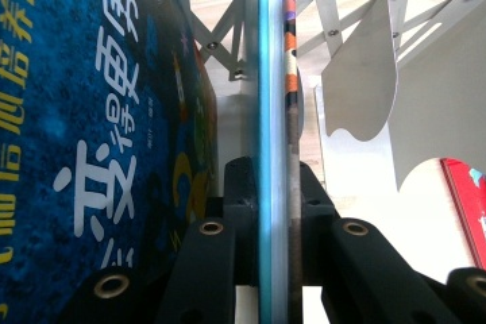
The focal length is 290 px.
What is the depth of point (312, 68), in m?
0.357
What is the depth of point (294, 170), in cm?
7.3
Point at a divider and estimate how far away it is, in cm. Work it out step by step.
Pixel: (358, 74)
Edges: (354, 29), (364, 141)
Apparent size = √((364 - 354)² + (141 - 29)²) = 112 px
Actual size ≈ 9.9 cm
Depth = focal length × actual size / apparent size = 290 × 9.9 / 112 = 25.6 cm
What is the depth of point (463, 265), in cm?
32.7
